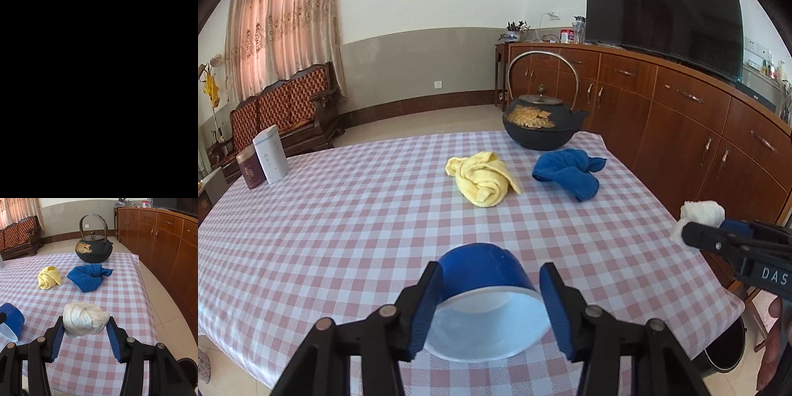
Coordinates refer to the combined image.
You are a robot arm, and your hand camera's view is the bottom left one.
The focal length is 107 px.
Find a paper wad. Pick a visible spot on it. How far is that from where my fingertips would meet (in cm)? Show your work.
Where the fingertips would meet: pixel (86, 320), depth ≈ 12.9 cm
Paper wad: pixel (85, 321), depth ≈ 10.0 cm
Ahead = object depth - fingertip depth = 10.0 - 12.9 = -2.9 cm
Right of the fingertips ≈ -0.1 cm
Down from the fingertips ≈ -0.8 cm
Distance = sqrt(ahead^2 + right^2 + down^2) = sqrt((-2.9)^2 + (-0.1)^2 + (-0.8)^2) = 3.0 cm
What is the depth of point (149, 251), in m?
1.045
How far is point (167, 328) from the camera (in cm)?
58.6
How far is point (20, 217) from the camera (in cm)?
184.2
